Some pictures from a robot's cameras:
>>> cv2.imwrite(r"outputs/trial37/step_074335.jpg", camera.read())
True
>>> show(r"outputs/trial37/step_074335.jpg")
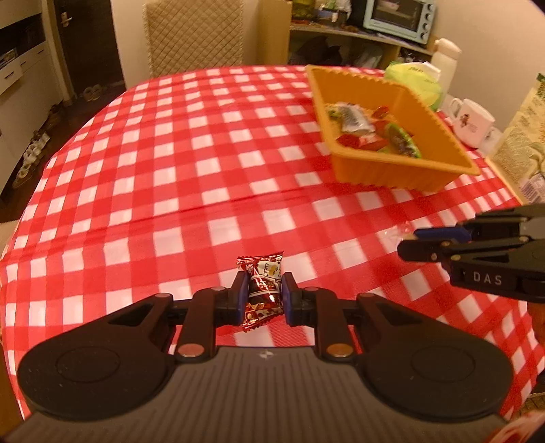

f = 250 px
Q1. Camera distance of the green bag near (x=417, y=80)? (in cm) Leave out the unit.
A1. 40.7

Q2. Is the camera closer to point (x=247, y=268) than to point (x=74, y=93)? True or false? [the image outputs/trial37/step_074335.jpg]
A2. True.

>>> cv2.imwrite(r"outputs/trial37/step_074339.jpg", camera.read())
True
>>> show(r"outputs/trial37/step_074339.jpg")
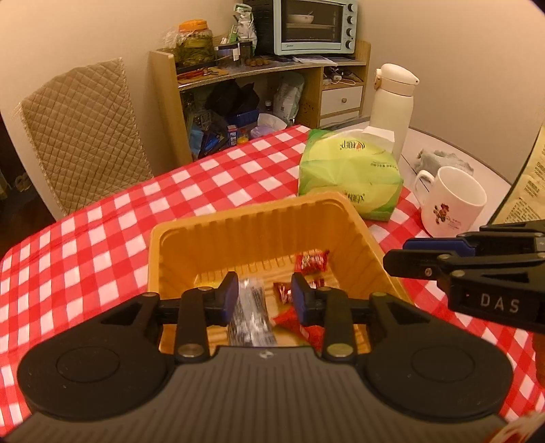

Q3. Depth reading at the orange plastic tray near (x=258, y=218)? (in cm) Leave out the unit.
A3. 26.5

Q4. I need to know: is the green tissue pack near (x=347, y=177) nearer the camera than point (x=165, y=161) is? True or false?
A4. True.

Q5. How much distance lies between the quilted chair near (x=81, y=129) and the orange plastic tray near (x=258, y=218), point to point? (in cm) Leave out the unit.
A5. 85.4

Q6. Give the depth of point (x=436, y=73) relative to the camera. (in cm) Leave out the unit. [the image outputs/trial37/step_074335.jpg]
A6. 39.0

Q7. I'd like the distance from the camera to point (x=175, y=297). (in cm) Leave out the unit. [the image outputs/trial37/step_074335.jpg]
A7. 20.2

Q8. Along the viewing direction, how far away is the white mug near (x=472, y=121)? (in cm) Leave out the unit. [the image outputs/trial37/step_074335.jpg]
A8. 36.3

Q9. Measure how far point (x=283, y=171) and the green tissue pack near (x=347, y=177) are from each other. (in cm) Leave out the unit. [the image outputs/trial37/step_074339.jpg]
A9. 14.2

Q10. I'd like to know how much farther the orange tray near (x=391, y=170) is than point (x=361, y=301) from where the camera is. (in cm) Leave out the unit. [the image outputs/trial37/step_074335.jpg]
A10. 17.3

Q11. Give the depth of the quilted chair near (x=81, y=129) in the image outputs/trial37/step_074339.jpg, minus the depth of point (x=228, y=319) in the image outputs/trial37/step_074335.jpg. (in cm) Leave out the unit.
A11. 61.1

